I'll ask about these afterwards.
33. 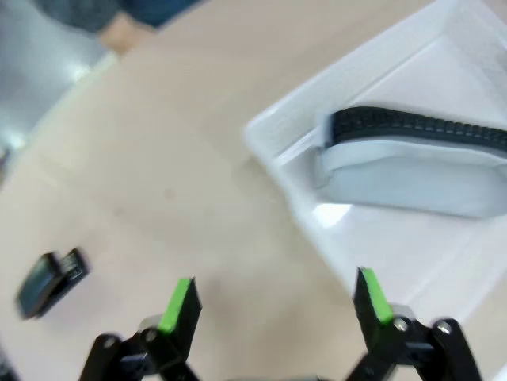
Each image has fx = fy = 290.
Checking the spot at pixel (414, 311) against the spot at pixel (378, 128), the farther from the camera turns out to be the spot at pixel (414, 311).
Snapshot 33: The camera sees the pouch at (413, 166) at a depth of 21.2 centimetres.
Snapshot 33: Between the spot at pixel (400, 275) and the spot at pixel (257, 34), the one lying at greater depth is the spot at pixel (257, 34).
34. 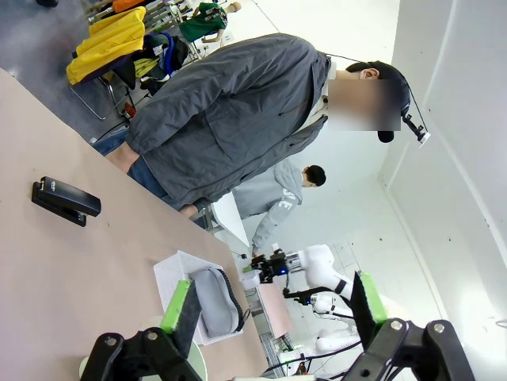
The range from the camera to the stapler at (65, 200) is 35.5 centimetres.
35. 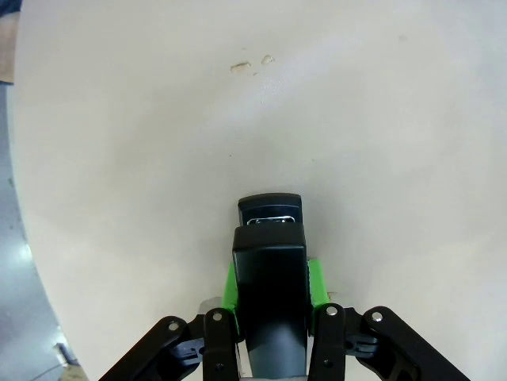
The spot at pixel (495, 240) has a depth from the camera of 14.5 centimetres.
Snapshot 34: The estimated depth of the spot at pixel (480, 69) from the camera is 125.4 centimetres.
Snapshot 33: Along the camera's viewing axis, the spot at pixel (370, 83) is 25.8 centimetres out.
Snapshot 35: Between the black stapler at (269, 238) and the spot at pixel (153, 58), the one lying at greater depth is the spot at pixel (153, 58).
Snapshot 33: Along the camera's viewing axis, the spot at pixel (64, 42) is 138.3 centimetres out.
